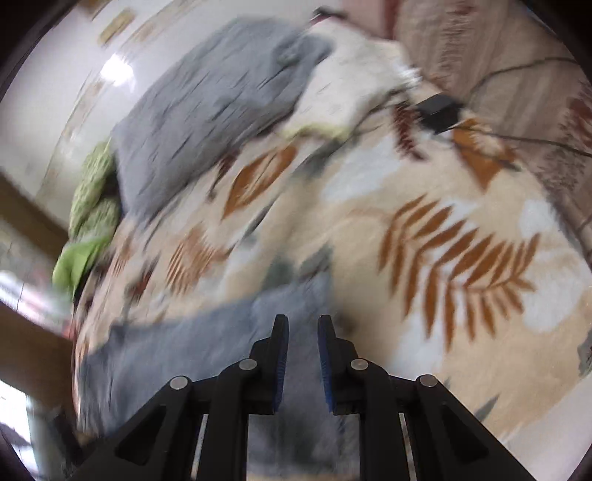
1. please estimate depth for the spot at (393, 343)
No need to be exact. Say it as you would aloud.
sixteen centimetres
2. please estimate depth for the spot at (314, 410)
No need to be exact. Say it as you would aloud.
fourteen centimetres
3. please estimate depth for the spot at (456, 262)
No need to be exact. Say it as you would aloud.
sixteen centimetres
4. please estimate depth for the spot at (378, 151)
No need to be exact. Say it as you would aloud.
twenty-six centimetres
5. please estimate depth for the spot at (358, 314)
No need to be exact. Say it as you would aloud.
eighteen centimetres
